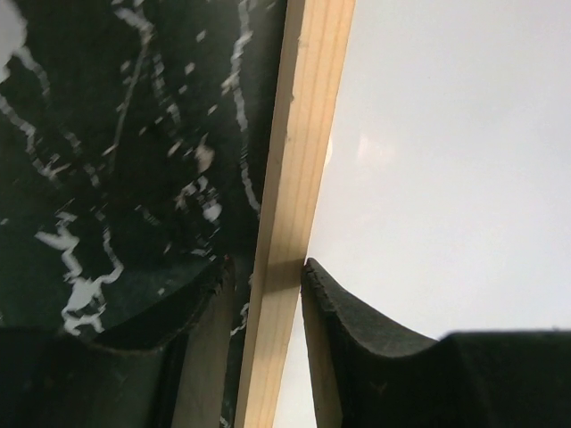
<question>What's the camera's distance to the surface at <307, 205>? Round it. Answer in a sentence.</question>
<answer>The surface at <307, 205> has a depth from the camera of 15 centimetres.</answer>
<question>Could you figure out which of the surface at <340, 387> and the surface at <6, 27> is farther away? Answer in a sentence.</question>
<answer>Measured from the camera, the farther of the surface at <340, 387> and the surface at <6, 27> is the surface at <6, 27>.</answer>
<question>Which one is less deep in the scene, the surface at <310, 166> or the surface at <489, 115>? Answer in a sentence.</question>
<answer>Between the surface at <489, 115> and the surface at <310, 166>, the nearer to the camera turns out to be the surface at <310, 166>.</answer>
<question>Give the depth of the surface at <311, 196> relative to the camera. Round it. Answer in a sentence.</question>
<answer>The distance between the lens and the surface at <311, 196> is 14 centimetres.</answer>
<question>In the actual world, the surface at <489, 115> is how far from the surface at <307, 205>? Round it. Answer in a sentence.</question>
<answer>Measured point to point, the surface at <489, 115> and the surface at <307, 205> are 9 centimetres apart.</answer>
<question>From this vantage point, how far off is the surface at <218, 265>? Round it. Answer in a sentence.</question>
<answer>The surface at <218, 265> appears at a camera distance of 13 centimetres.</answer>
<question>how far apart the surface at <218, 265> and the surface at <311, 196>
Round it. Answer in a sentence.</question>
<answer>The straight-line distance between the surface at <218, 265> and the surface at <311, 196> is 4 centimetres.</answer>
